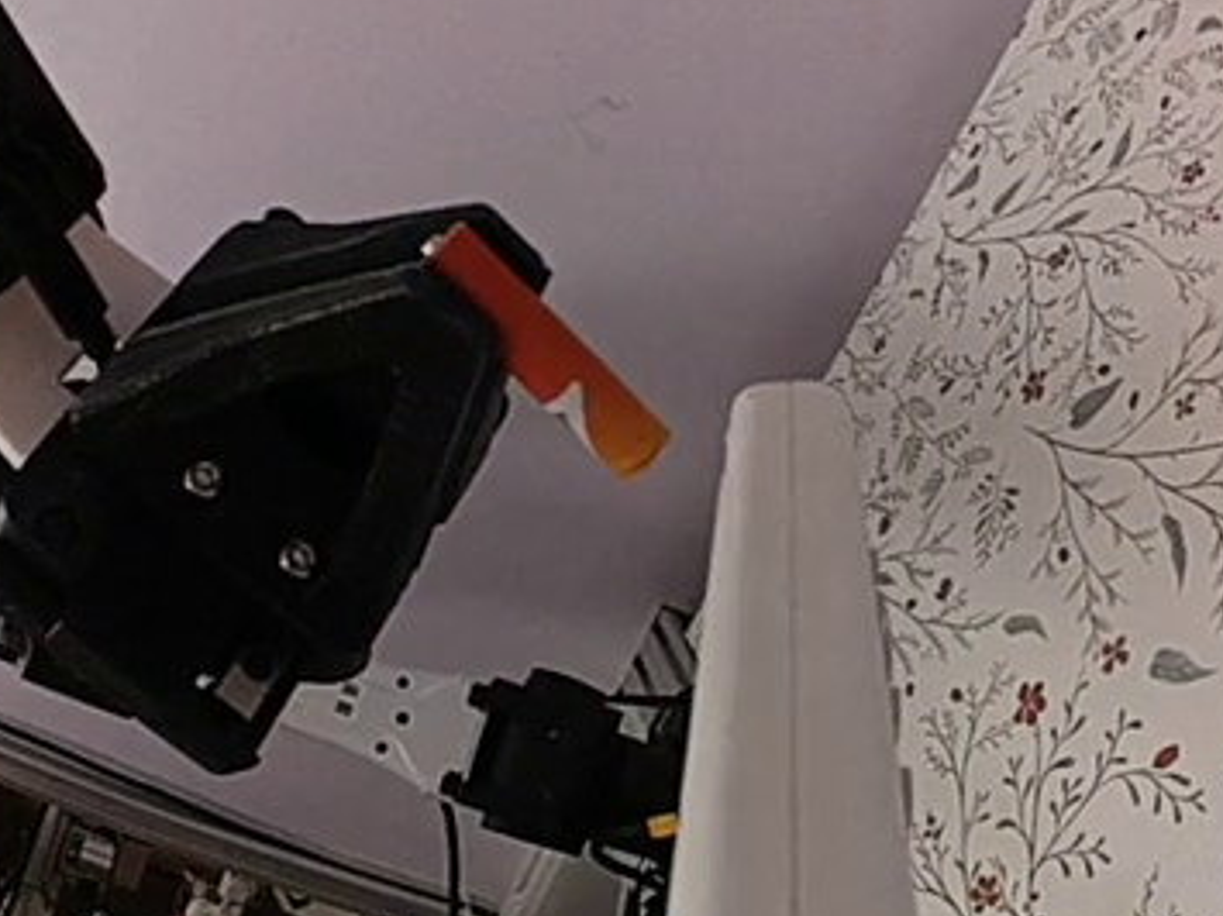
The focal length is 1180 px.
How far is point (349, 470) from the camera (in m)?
0.191
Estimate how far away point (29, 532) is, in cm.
16.7
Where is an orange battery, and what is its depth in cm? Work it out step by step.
Position in the image: (549, 359)
Edge pixels: (432, 242), (654, 464)
Size in the image = √((654 - 432)² + (464 - 242)²) = 314 px
Physical size ≈ 4.4 cm
Depth = focal length · physical size / size in the image = 1180 · 4.4 / 314 = 16.5 cm
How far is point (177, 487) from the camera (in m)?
0.176
